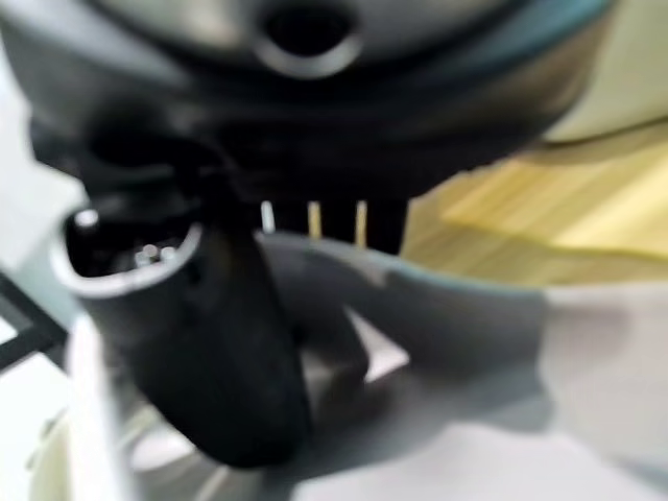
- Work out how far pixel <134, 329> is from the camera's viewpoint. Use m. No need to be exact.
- 0.05 meters
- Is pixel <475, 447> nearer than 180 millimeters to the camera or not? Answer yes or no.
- yes
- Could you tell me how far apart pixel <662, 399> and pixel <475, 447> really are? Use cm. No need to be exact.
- 5 centimeters
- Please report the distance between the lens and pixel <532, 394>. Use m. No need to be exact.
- 0.09 meters
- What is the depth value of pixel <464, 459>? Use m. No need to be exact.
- 0.08 meters
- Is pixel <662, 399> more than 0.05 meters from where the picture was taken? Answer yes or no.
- yes
